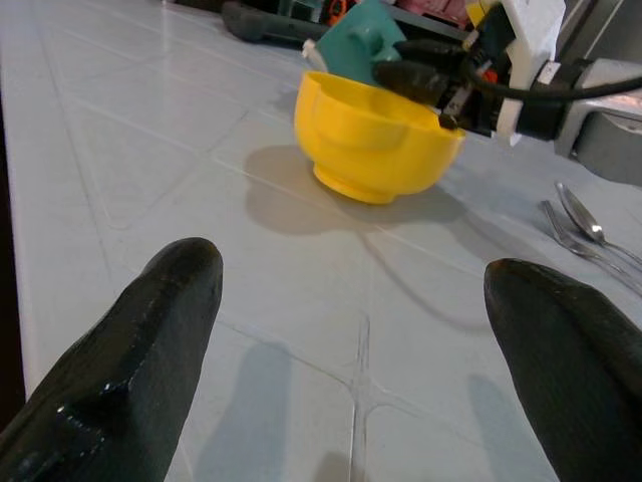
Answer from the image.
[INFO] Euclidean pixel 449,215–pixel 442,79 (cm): 9.2
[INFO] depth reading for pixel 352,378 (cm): 15.2
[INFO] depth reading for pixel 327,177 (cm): 25.9
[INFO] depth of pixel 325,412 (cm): 13.7
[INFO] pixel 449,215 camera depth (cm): 29.3
